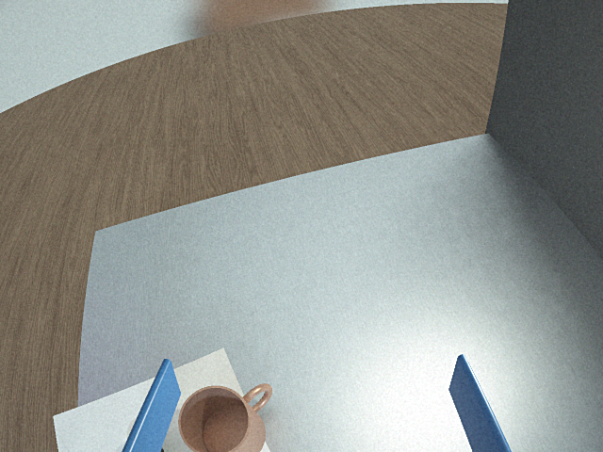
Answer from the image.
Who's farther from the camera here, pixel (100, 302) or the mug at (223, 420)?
Pixel (100, 302).
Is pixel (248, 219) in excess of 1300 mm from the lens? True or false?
False.
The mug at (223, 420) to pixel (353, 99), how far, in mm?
2314 mm.
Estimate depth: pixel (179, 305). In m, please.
0.588 m.
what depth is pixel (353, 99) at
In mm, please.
2418 mm.
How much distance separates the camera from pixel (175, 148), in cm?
225.5 cm.
